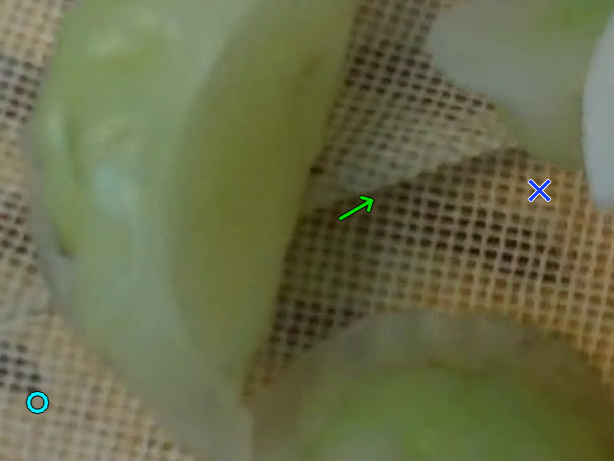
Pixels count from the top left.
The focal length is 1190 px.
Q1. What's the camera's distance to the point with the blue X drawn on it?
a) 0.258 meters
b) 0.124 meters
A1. b) 0.124 meters

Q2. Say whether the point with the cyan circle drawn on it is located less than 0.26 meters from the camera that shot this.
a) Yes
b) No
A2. a) Yes

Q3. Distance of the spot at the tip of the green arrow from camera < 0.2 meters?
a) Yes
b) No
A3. a) Yes

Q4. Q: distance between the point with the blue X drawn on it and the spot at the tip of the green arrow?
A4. 0.017 meters

